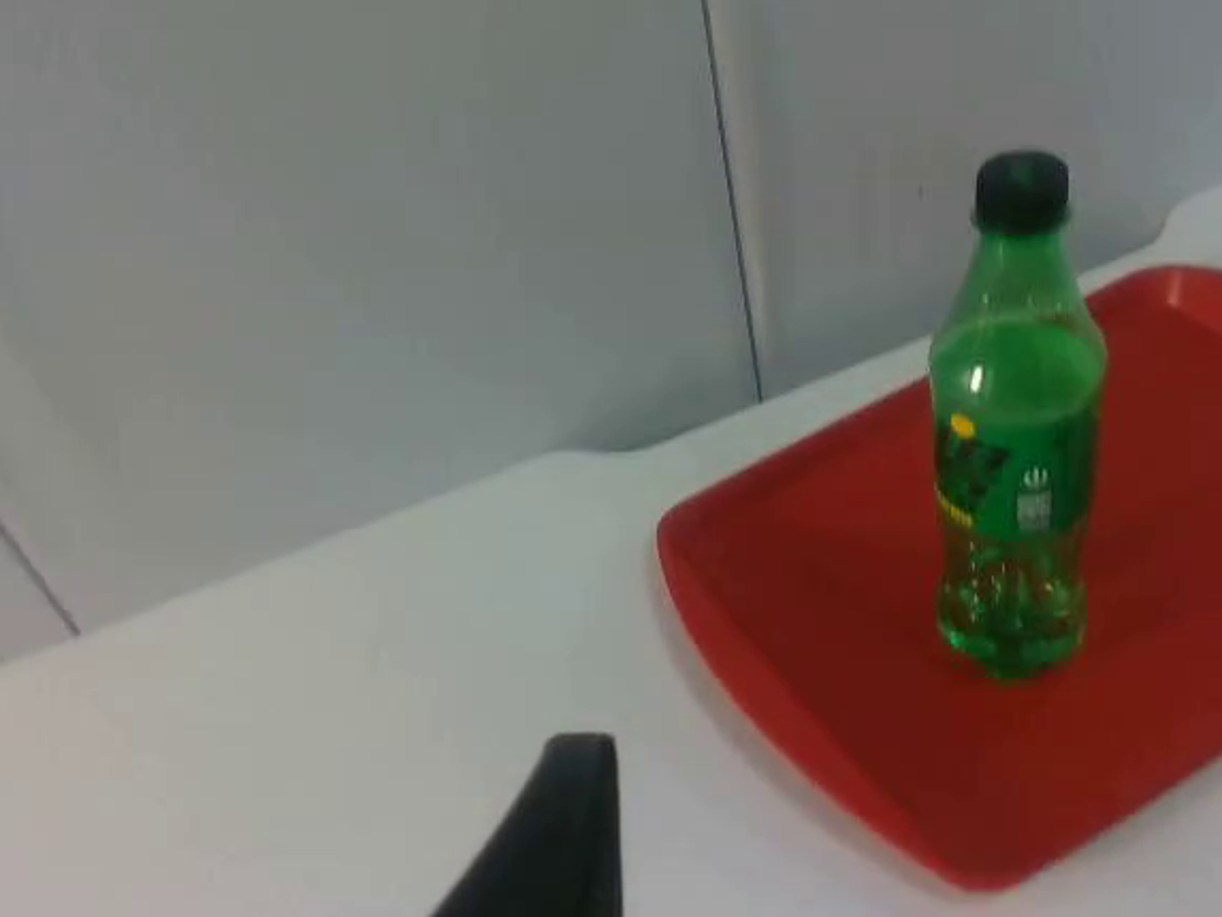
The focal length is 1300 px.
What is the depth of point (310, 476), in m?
0.68
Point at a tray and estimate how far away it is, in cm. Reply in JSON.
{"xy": [802, 561], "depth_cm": 63.6}
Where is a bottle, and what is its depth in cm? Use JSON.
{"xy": [1016, 359], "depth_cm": 45.6}
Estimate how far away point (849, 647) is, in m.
0.59
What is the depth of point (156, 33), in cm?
52.2
